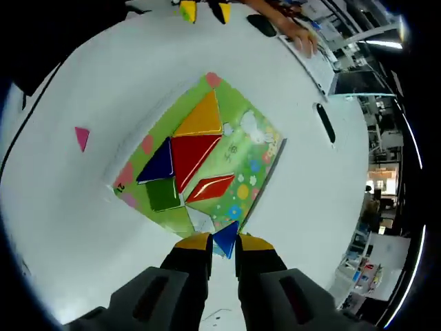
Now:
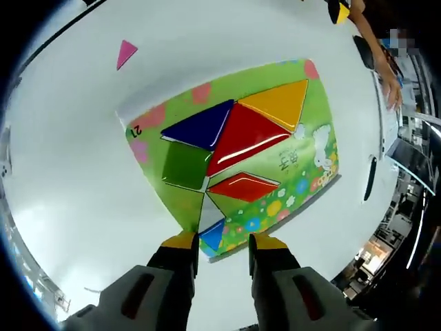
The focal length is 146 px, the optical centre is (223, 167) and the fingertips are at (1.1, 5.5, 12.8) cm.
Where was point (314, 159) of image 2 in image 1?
[252, 140]
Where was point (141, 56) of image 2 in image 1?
[95, 133]
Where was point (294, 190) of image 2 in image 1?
[250, 171]
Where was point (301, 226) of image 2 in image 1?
[280, 194]
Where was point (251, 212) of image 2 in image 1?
[227, 203]
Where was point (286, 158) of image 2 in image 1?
[228, 152]
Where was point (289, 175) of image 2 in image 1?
[237, 163]
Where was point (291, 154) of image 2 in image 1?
[230, 148]
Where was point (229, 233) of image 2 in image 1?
[221, 226]
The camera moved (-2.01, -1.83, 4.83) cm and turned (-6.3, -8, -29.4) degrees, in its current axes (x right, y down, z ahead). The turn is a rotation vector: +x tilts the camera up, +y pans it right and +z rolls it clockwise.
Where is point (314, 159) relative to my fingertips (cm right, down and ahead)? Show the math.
Match in image 1: (252, 140)
Lens distortion: too large to triangulate
Estimated depth ~ 14.6 cm
Right of the camera ~ 10.6 cm
Down from the camera ~ -0.9 cm
Offset = (right, down, depth) - fingertips = (10.6, -0.9, 14.6) - (1.1, 5.5, 12.8) = (9.5, -6.4, 1.8) cm
If I closed now, would that point be between the fingertips? no
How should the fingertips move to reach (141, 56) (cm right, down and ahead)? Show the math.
Match in image 1: (95, 133)
Lens distortion: too large to triangulate
Estimated depth ~ 9.8 cm
Right of the camera ~ -8.4 cm
Down from the camera ~ -11.4 cm
Offset = (right, down, depth) - fingertips = (-8.4, -11.4, 9.8) - (1.1, 5.5, 12.8) = (-9.5, -16.9, -3.0) cm
If I closed now, would that point be between the fingertips? no
